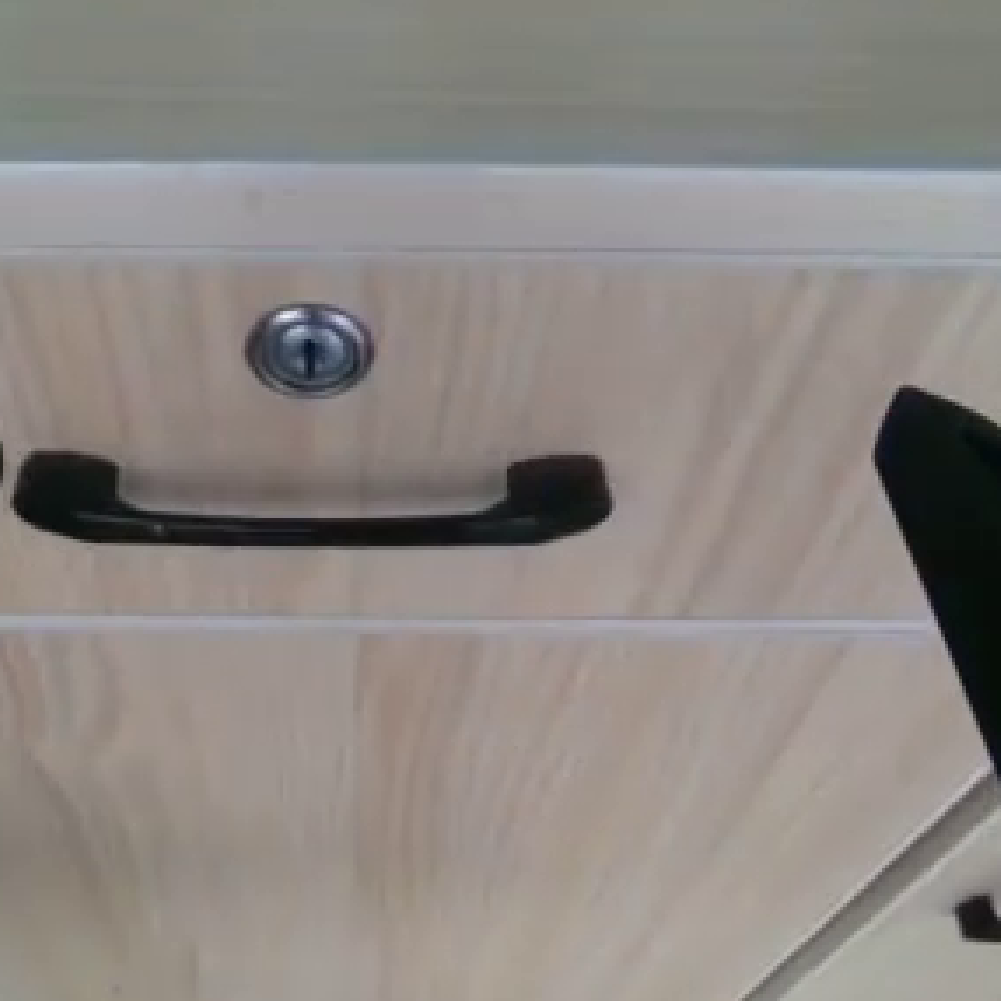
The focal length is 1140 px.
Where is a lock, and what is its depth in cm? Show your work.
Position in the image: (309, 351)
Edge pixels: (246, 351), (372, 351)
Span in the image = 372 - 246 = 126 px
True span ≈ 2.5 cm
Depth = focal length · true span / span in the image = 1140 · 2.5 / 126 = 22.6 cm
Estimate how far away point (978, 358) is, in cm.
23.6
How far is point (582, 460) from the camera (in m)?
0.253
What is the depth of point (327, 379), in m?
0.236
